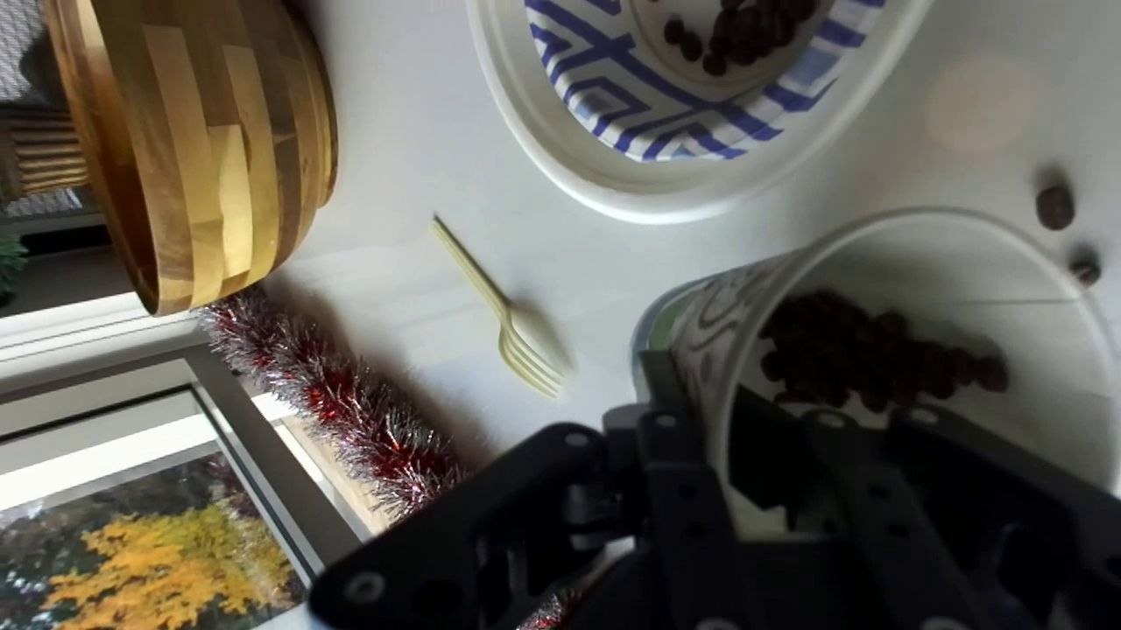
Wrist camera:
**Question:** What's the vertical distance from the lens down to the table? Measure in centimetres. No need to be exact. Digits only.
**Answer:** 21

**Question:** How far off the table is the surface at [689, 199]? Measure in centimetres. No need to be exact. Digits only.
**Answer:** 2

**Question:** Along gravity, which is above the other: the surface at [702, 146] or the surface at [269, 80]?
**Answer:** surface at [269, 80]

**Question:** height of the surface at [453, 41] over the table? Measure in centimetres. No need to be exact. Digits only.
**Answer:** 0

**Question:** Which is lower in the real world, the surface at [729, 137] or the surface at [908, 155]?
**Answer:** surface at [908, 155]

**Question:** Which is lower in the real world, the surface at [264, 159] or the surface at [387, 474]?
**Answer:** surface at [387, 474]

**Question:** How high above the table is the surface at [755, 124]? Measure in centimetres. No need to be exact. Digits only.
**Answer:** 3

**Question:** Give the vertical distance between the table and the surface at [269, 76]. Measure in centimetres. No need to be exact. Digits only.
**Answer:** 6

